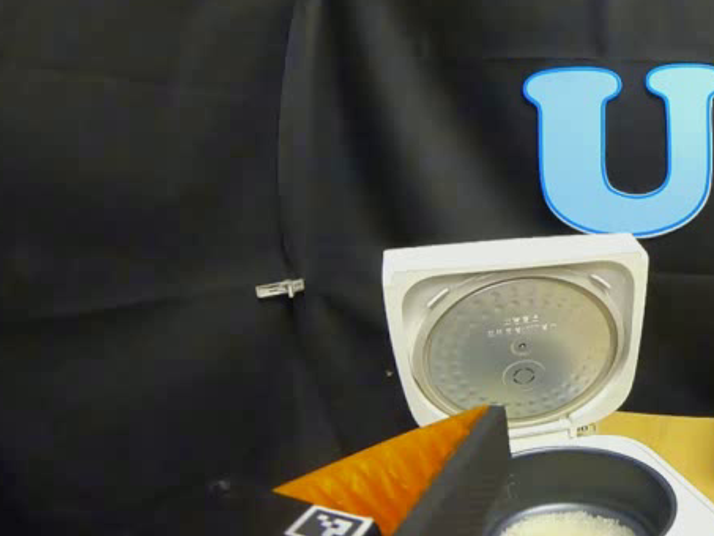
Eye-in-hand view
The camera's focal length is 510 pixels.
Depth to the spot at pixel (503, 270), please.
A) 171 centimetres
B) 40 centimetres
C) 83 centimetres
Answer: B
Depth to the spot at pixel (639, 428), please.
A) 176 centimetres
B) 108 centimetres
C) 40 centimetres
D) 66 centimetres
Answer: D
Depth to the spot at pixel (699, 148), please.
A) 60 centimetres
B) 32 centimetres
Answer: A
